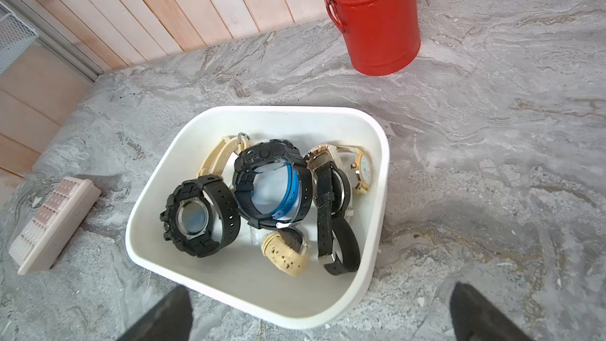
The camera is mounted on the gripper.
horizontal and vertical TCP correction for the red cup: Right: 5 cm / up: 7 cm.
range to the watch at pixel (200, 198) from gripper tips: 23 cm.
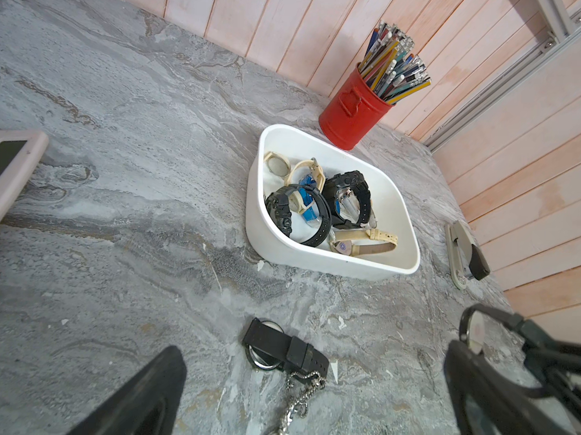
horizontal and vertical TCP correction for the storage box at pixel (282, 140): Left: 4 cm / up: 0 cm.
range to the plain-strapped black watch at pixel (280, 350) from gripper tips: 16 cm.
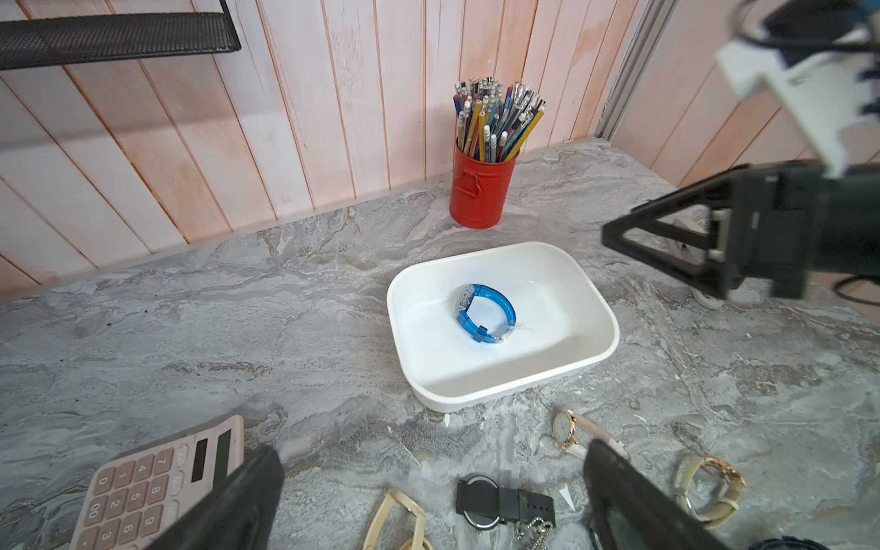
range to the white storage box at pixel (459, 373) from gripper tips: 27 cm.
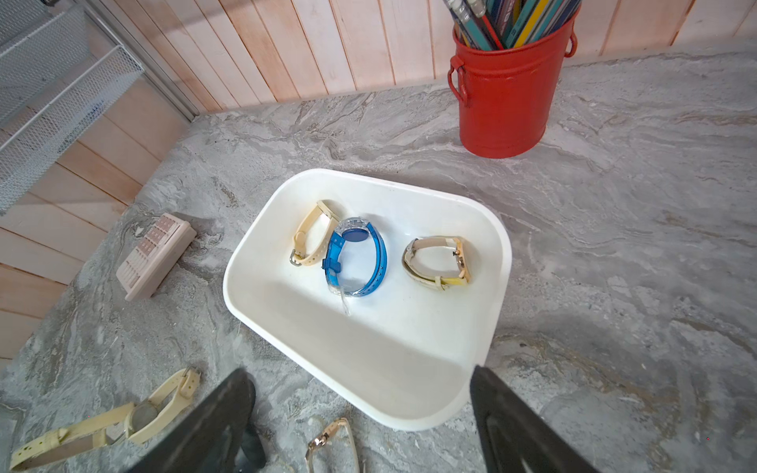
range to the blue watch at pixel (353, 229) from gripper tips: 20 cm.
